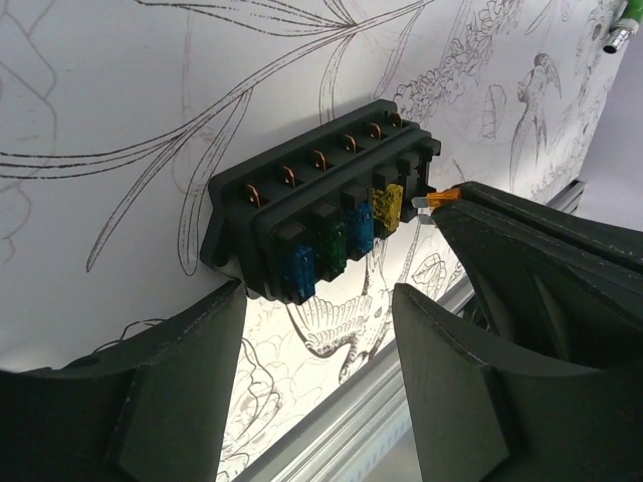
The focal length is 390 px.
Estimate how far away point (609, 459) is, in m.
0.04
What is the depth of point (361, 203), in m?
0.14
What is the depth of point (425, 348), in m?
0.10
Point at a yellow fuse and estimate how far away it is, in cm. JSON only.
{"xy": [387, 201], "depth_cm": 15.0}
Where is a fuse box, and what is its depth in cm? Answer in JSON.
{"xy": [302, 210], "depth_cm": 12.7}
